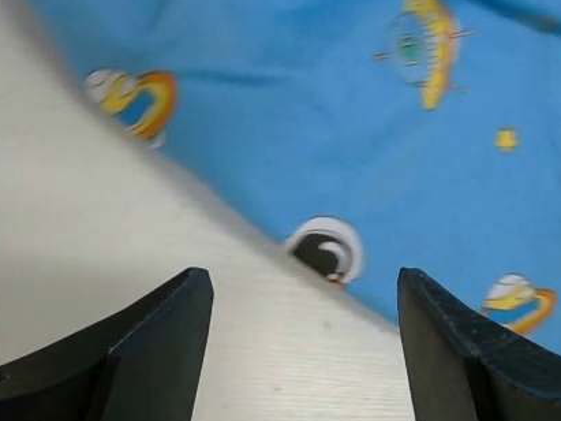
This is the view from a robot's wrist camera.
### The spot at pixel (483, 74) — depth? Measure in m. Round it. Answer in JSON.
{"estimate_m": 0.26}

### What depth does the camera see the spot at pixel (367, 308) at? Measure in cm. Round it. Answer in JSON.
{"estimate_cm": 27}

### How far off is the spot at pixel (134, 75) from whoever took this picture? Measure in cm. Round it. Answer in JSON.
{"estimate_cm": 21}

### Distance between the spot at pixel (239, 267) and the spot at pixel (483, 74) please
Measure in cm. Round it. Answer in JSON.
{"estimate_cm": 15}

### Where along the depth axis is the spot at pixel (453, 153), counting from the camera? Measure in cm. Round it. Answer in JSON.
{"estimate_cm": 26}

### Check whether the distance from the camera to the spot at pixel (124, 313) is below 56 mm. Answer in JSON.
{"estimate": false}

